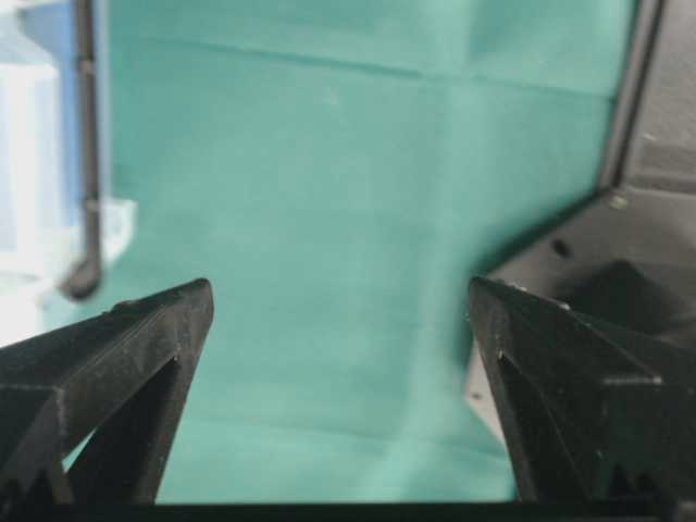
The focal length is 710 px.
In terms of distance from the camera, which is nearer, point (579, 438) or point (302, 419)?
point (579, 438)

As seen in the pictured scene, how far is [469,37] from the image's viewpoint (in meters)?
0.38

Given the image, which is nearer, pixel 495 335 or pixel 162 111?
pixel 495 335

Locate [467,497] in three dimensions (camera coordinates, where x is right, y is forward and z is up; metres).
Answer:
(0.087, 0.493, -0.157)

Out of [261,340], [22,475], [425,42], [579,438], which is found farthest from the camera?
[261,340]

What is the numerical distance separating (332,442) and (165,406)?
35.9cm

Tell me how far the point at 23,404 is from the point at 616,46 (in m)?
0.37

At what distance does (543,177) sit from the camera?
406mm

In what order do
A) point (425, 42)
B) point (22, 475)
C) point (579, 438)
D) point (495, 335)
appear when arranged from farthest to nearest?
point (425, 42), point (495, 335), point (579, 438), point (22, 475)

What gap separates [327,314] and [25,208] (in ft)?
0.73

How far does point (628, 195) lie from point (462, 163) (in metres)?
0.09

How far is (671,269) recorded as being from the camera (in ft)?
1.25

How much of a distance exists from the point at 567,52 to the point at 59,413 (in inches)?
14.03

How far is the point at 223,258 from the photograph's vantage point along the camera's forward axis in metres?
0.43

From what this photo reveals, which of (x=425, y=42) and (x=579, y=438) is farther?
(x=425, y=42)

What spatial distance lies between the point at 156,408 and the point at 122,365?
0.067ft

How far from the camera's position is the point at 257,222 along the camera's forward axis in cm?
41.9

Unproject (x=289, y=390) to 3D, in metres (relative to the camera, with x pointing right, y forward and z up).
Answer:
(-0.035, 0.463, -0.078)

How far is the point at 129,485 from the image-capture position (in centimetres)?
11.8

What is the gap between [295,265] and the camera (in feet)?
1.41

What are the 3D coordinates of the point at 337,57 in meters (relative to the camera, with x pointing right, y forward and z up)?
(-0.003, 0.383, 0.117)

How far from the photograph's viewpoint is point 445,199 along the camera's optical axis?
412mm

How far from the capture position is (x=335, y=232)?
1.381 feet
